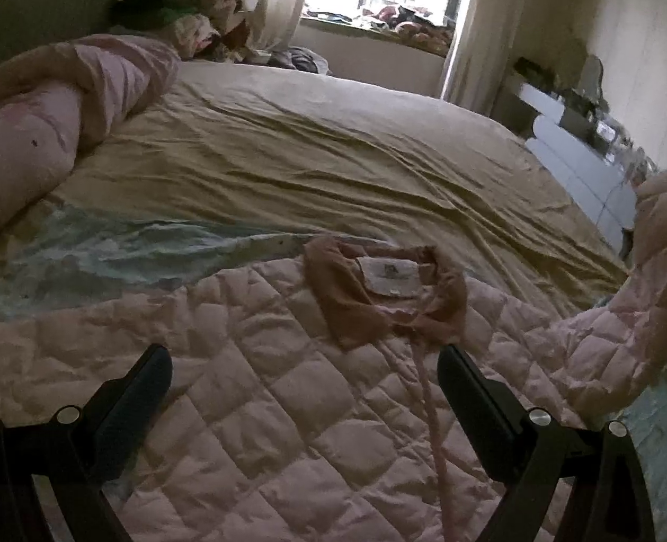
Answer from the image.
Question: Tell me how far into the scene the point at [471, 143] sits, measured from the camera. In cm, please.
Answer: Estimated at 100.0 cm.

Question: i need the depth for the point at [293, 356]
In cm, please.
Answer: 33.2 cm, roughly.

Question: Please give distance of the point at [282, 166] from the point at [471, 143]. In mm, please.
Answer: I get 727 mm.

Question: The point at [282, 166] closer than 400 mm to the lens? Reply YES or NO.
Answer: NO.

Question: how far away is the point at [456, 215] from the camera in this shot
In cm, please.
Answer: Its depth is about 62.1 cm.

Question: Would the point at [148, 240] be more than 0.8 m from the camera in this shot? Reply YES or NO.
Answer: NO.

